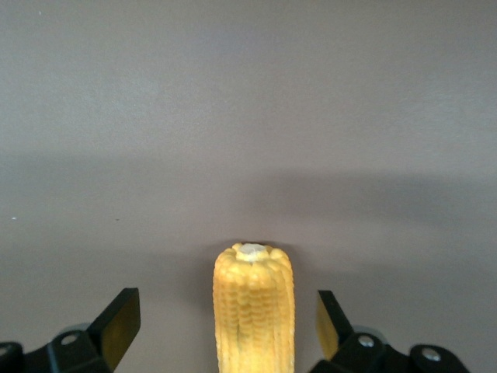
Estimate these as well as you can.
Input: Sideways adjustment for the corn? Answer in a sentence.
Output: The lateral offset of the corn from the gripper fingertips is 0.5 inches right.
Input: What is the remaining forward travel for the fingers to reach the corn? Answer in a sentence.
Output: Along where the gripper points, the separation between its tips and the corn is 0.3 inches.
